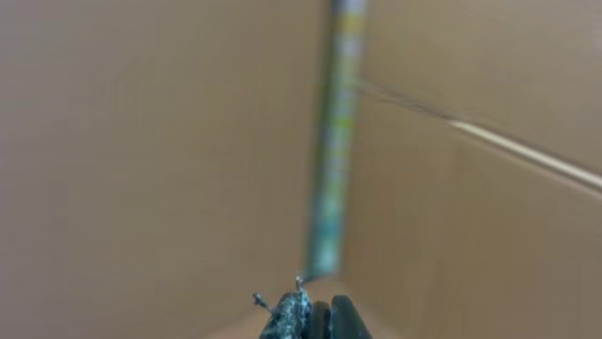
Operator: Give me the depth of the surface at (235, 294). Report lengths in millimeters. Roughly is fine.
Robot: The surface at (235, 294) is at a depth of 765 millimeters.
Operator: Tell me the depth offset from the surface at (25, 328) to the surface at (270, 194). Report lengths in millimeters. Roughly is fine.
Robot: Relative to the camera, the surface at (270, 194) is deeper than the surface at (25, 328) by 173 millimeters.
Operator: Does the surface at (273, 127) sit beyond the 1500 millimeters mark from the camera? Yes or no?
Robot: No
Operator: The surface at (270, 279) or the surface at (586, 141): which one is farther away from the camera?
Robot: Seen from the camera, of the surface at (270, 279) and the surface at (586, 141) the further one is the surface at (270, 279).
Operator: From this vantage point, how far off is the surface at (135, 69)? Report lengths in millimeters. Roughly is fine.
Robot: Measured from the camera, the surface at (135, 69) is 506 millimeters away.
